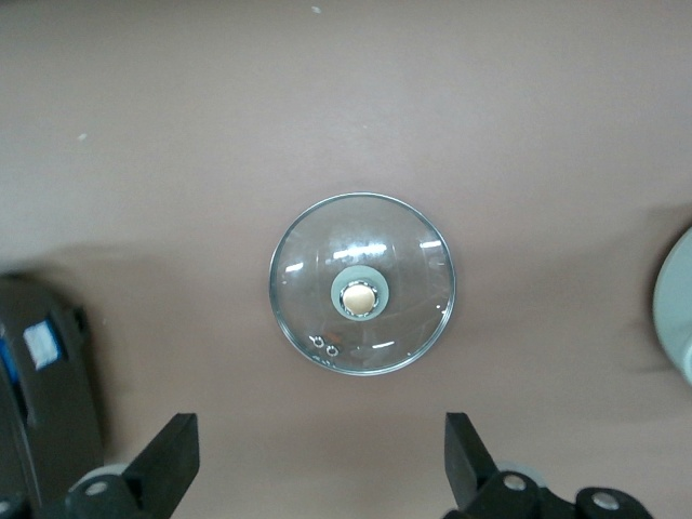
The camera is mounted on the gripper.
Give me the range from the camera to point (201, 354). Answer in a sentence.
=> It's about 57.0 cm away.
Estimate the distance from the camera to point (242, 104). Answer in a sentence.
=> Its depth is about 51.1 cm.
distance from camera to point (120, 34)? Tell me briefly.
=> 50.6 cm, roughly.
Estimate depth: the lid near (363, 284). Tell me briefly.
=> Approximately 51.5 cm.
Does point (586, 440) fall at a range of less than 40 cm from the camera? (Y/N)
=> N
How much distance lies between point (586, 440) and the lid near (363, 284), point to point? Tell me briefly.
=> About 36.6 cm, straight-line.
